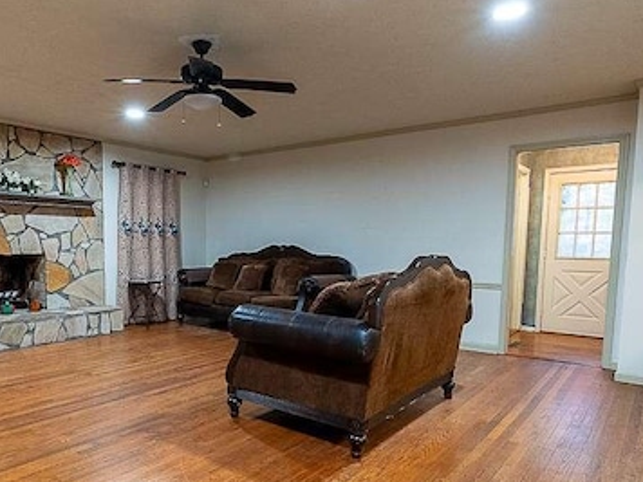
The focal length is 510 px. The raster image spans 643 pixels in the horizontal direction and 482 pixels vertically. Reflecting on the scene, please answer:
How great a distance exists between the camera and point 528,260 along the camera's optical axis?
24.4 feet

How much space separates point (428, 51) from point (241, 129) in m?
2.83

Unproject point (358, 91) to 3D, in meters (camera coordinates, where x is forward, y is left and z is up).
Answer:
(4.71, -0.28, 1.29)

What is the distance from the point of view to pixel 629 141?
5.18m

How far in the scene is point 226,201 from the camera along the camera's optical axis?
797 centimetres

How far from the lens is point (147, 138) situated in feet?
21.3

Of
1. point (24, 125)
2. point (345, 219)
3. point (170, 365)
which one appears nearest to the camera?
point (170, 365)

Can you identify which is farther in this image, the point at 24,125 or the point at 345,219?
the point at 345,219

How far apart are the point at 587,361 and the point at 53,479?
5.05 meters

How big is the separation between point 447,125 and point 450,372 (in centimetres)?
308

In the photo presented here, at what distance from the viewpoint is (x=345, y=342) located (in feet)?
8.92

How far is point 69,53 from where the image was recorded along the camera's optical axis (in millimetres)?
3535

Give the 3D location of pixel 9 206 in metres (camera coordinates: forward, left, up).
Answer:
(5.48, 3.60, 0.40)

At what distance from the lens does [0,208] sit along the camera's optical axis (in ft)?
17.7

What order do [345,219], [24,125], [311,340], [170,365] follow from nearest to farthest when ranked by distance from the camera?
[311,340]
[170,365]
[24,125]
[345,219]

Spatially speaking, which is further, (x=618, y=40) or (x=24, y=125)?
(x=24, y=125)

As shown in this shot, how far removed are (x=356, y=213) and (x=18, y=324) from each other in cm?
421

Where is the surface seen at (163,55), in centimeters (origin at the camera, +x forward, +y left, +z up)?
(366, 115, 132)

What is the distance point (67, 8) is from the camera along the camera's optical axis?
287 cm

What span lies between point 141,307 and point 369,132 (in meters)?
3.87

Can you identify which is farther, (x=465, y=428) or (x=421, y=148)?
(x=421, y=148)

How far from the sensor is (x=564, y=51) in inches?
157

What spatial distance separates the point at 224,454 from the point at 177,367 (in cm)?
201
